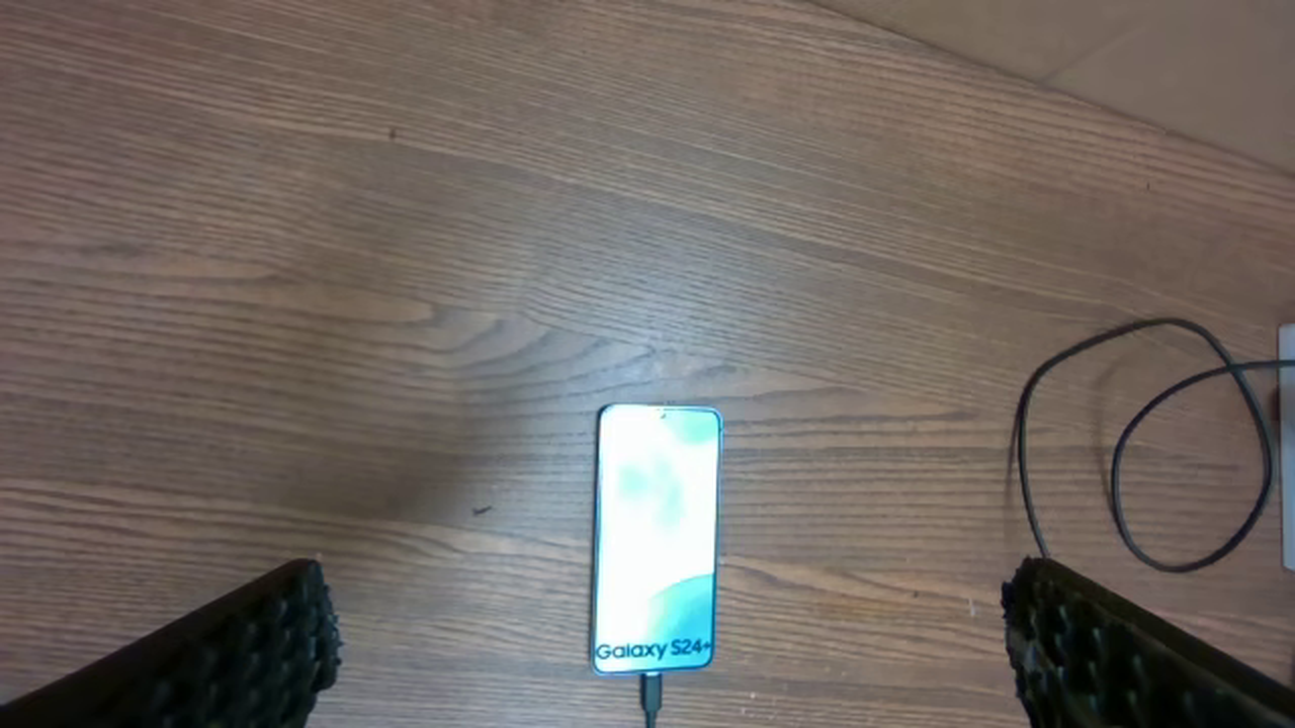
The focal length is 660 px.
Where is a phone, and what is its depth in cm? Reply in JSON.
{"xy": [658, 441], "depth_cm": 39.2}
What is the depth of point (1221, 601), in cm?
51.9
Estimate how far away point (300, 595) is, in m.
0.081
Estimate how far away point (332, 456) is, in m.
0.354
